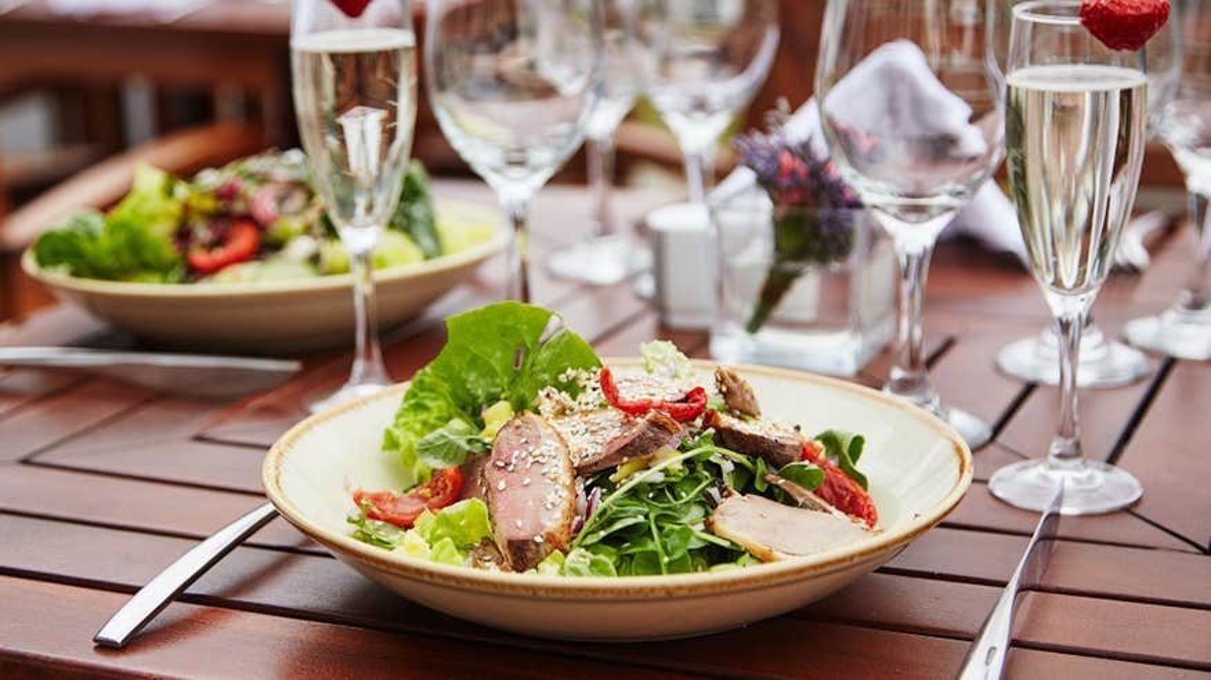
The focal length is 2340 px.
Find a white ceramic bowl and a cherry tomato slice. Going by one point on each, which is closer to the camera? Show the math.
White ceramic bowl: at (633, 604), depth ~ 77.0 cm
Cherry tomato slice: at (414, 498), depth ~ 89.2 cm
Comparison: 77.0 < 89.2
Answer: white ceramic bowl
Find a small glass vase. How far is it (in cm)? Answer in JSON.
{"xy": [802, 286], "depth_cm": 114.4}
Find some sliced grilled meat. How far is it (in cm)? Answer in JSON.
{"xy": [530, 491], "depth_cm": 83.0}
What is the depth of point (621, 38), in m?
1.319
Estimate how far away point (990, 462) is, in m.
0.994
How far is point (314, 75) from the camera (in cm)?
104.3
